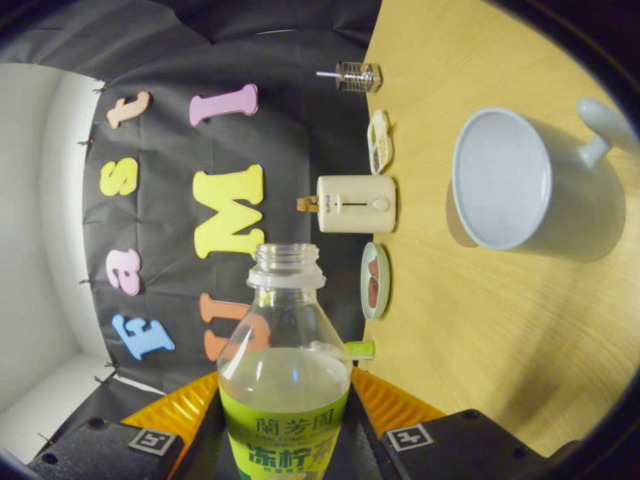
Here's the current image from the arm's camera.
<question>Checking: how far is the cream toaster at (355, 203) from my camera right now? Reply in plain English.</question>
<answer>The camera is 47.9 centimetres from the cream toaster at (355, 203).</answer>
<question>Checking: how far is the wooden table at (489, 354) from my camera right now? Reply in plain English.</question>
<answer>The camera is 18.6 centimetres from the wooden table at (489, 354).</answer>
<question>Checking: how far is the spot at pixel (324, 208) from my camera right now? Reply in plain English.</question>
<answer>The camera is 49.1 centimetres from the spot at pixel (324, 208).</answer>
<question>Checking: how far is the spot at pixel (497, 291) from my camera right now? Reply in plain English.</question>
<answer>The camera is 20.2 centimetres from the spot at pixel (497, 291).</answer>
<question>Checking: how far is the spot at pixel (144, 258) from my camera right now? Reply in plain English.</question>
<answer>The camera is 84.8 centimetres from the spot at pixel (144, 258).</answer>
<question>Checking: how far is the spot at pixel (131, 146) from my camera right now? Reply in plain English.</question>
<answer>The camera is 79.1 centimetres from the spot at pixel (131, 146).</answer>
<question>Compare the depth of the spot at pixel (473, 291) and the spot at pixel (72, 214). Which is farther? Reply in plain English.</question>
<answer>I think the spot at pixel (72, 214).</answer>
<question>For this image, determine the depth of the spot at pixel (77, 230). Reply in plain English.</question>
<answer>Roughly 91.0 centimetres.</answer>
